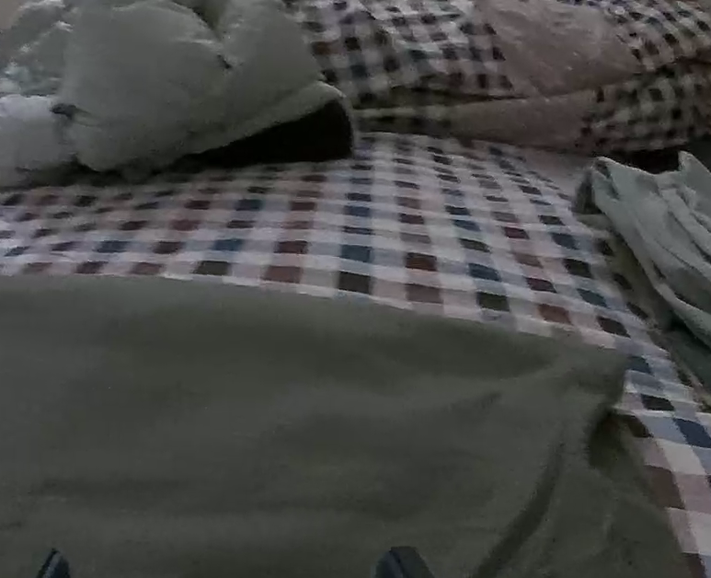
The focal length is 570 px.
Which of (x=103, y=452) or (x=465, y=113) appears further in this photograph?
(x=465, y=113)

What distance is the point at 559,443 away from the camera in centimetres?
21.8

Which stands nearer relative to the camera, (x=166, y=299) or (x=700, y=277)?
(x=166, y=299)

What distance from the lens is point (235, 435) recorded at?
0.672 ft

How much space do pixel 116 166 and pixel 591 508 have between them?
579 millimetres

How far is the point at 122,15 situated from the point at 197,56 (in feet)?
0.349

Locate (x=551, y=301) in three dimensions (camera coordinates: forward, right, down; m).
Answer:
(0.417, 0.150, 0.004)

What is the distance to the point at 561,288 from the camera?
1.453ft

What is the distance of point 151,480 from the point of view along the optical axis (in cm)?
18.2

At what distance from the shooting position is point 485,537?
0.175 meters

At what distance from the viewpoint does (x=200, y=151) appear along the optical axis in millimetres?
631

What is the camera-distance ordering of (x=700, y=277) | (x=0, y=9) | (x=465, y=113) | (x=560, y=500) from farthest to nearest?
(x=0, y=9) > (x=465, y=113) > (x=700, y=277) > (x=560, y=500)

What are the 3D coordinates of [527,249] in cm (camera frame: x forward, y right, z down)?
(49.7, 15.6, -4.0)

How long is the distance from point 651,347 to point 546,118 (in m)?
0.587

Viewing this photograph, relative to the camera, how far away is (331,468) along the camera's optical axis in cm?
19.6

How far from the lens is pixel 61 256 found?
1.385ft

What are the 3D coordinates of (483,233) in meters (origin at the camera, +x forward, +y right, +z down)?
(0.516, 0.119, -0.054)

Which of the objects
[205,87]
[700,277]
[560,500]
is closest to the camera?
[560,500]

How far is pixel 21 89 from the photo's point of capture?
0.666 m

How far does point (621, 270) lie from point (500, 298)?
175mm

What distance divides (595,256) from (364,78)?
1.574 feet

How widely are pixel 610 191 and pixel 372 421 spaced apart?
0.365 meters

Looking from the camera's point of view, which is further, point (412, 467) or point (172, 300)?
point (172, 300)
